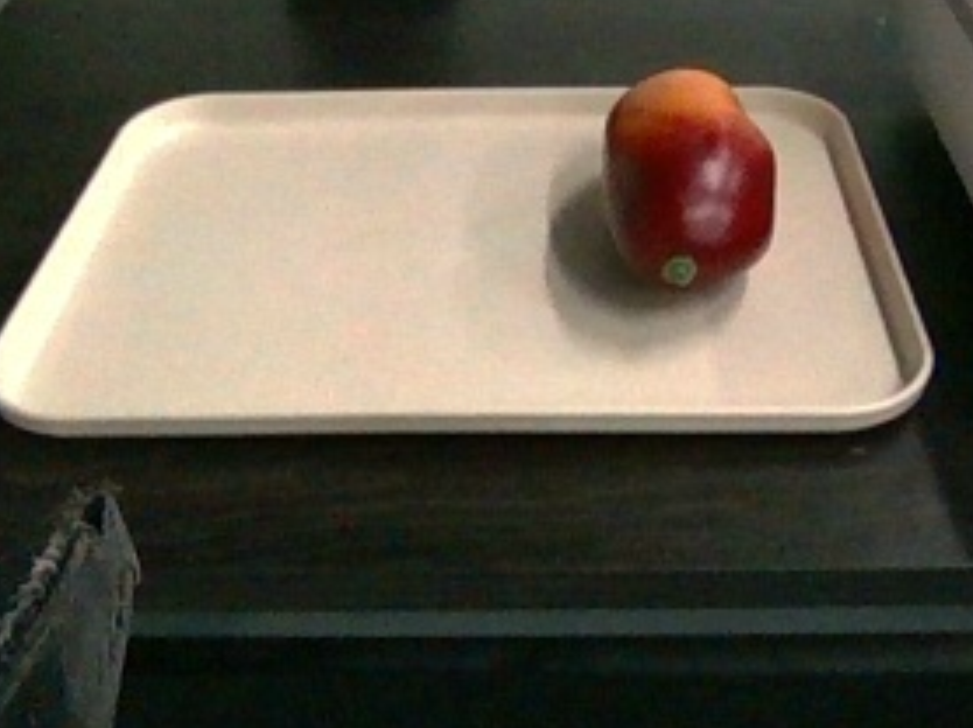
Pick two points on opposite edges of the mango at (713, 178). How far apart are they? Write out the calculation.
Real size ≈ 5.9 cm
Opposite edges: (603, 178), (778, 178)
Apparent size = 778 - 603 = 175 px
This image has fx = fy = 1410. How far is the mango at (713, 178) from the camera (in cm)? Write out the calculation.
Distance from the camera = focal length * real size / apparent size = 1410 * 5.9 / 175 = 47.5 cm
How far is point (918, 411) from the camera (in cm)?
43.8
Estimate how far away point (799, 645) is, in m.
0.39
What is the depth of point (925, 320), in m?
0.48
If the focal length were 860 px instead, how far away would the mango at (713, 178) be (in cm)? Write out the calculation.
Distance from the camera = focal length * real size / apparent size = 860 * 5.9 / 175 = 29.0 cm
